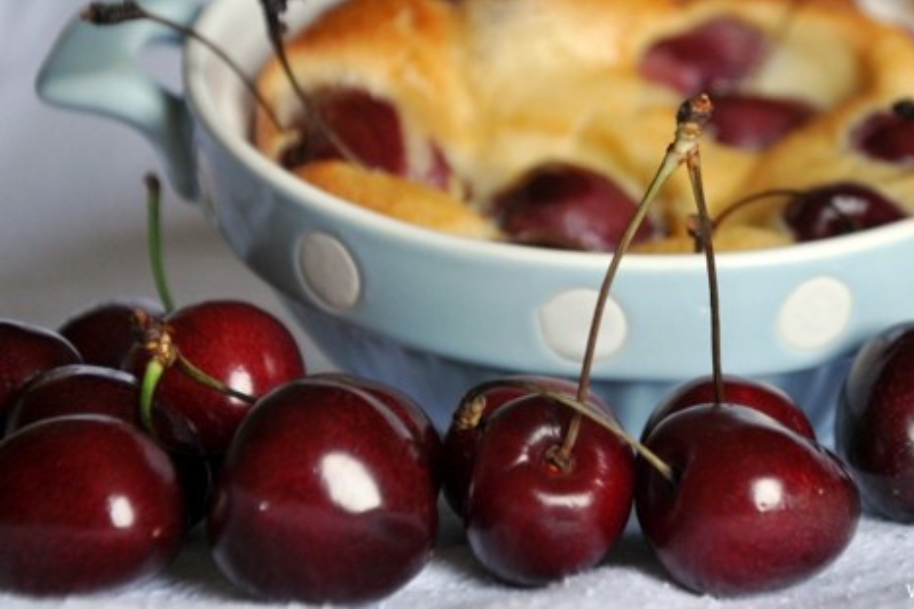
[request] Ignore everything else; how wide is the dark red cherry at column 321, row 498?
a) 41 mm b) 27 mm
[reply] b)
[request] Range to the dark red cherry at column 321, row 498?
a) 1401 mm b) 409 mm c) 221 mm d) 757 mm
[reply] b)
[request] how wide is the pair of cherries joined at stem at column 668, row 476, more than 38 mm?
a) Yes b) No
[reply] a)
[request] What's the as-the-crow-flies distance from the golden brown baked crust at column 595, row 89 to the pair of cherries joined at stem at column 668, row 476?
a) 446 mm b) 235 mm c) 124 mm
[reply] c)
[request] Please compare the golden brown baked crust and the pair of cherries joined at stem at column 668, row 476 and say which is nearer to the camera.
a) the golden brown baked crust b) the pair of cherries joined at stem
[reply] b)
